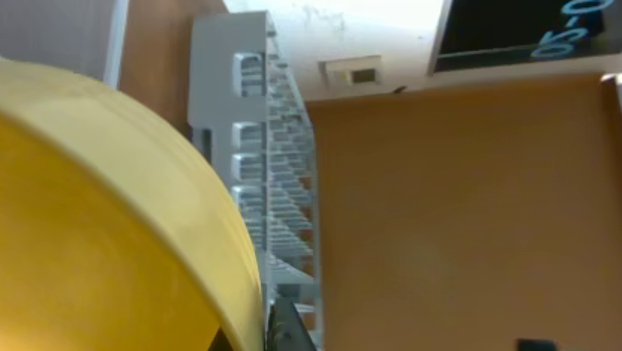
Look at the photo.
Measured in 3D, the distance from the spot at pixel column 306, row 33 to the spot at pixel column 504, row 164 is 24 inches.
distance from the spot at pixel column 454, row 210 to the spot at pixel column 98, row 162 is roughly 47 inches
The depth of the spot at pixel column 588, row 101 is 48 inches.
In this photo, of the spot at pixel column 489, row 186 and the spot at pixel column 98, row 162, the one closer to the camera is the spot at pixel column 98, row 162.
